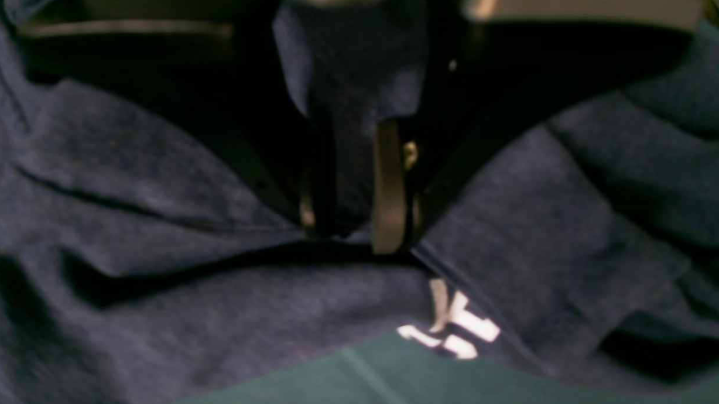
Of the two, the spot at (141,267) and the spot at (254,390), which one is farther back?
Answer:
spot at (254,390)
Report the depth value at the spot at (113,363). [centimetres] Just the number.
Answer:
9.7
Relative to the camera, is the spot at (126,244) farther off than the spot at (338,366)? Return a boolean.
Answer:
false
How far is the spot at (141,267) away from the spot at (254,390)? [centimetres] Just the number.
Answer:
6.8
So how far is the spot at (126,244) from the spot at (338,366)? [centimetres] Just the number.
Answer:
9.0
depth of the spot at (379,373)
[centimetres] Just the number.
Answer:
13.4
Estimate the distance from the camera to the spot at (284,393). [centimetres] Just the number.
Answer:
12.6
